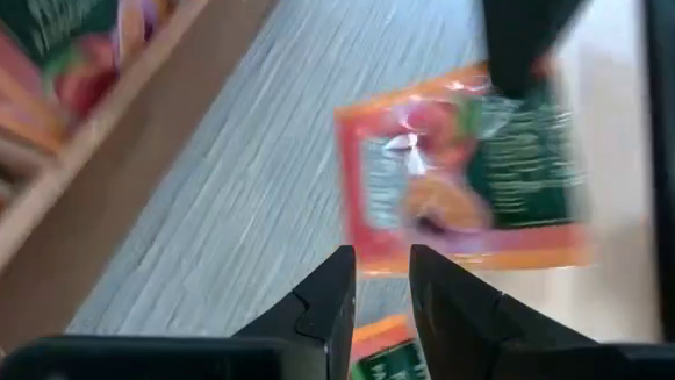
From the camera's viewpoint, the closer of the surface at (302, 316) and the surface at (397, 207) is the surface at (302, 316).
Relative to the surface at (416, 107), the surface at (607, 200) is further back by 7.8 cm.
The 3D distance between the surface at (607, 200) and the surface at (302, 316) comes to 21.6 cm.
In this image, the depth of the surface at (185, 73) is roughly 17.8 cm.
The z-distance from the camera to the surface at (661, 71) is 25.4 cm.
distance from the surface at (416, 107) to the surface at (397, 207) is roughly 3.6 cm
